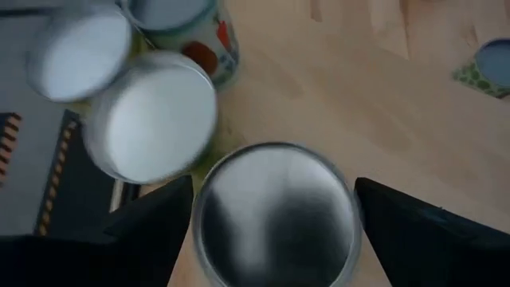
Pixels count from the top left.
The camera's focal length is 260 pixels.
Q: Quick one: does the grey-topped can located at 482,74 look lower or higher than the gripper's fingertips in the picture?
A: Higher
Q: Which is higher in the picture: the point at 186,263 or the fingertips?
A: The fingertips
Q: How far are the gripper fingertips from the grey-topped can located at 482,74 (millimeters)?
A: Roughly 329 mm
